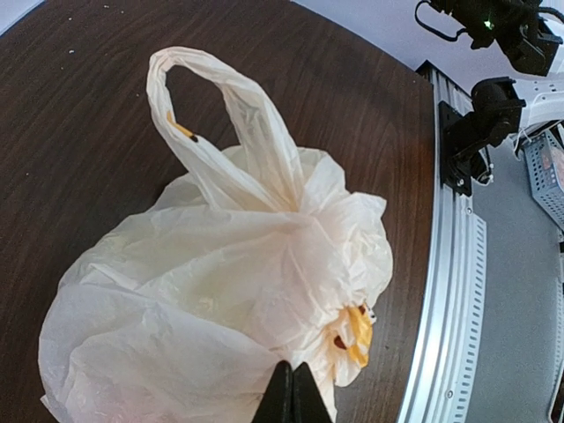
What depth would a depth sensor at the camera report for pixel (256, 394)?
around 9.6 centimeters

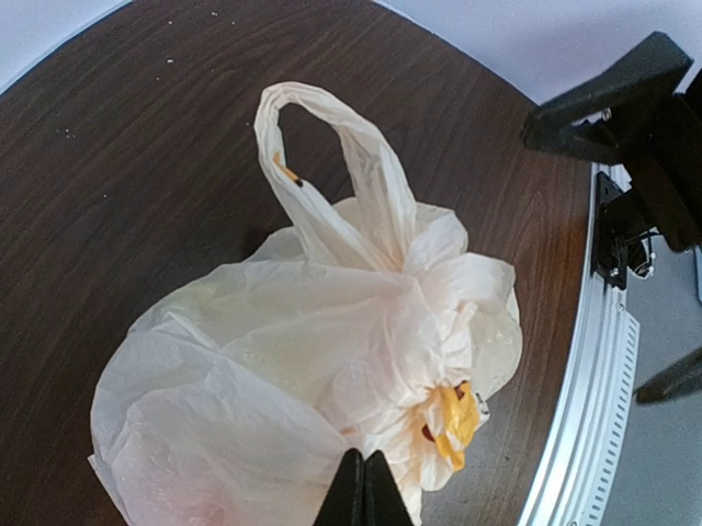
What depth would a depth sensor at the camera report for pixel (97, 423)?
around 14.2 centimeters

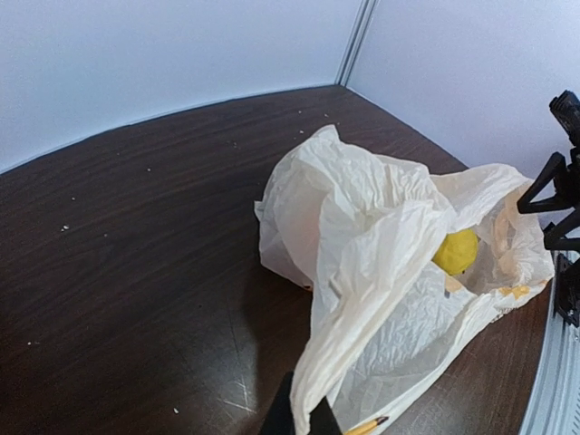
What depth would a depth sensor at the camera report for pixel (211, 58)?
around 49.9 centimeters

